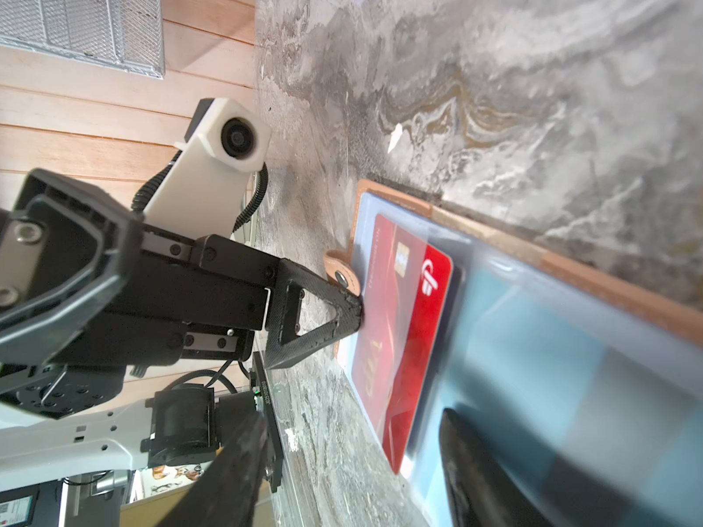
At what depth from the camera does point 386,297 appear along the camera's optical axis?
123 mm

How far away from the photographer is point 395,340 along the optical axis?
0.382ft

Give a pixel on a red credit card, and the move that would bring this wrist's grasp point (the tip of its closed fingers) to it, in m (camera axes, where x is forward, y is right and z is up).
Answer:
[407, 328], offset (0.014, 0.021, 0.027)

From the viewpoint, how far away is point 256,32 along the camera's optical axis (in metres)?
0.452

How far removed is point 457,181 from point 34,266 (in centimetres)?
15.1

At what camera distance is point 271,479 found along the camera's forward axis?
38.1 cm

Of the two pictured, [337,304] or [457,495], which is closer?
[457,495]

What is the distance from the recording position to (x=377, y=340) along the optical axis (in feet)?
0.425

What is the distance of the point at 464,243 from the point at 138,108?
633mm

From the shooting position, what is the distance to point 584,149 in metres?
0.065

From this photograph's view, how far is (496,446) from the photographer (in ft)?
0.264

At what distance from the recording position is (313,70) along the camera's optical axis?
22.4 centimetres

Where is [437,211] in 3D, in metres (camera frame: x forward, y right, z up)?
(0.103, 0.030, 0.017)

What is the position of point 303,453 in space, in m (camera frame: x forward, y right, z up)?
(0.278, -0.045, -0.166)

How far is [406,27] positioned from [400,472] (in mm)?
169

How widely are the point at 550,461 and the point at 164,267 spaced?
171 millimetres

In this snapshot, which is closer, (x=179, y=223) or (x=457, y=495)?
(x=457, y=495)

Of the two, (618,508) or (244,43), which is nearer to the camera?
(618,508)
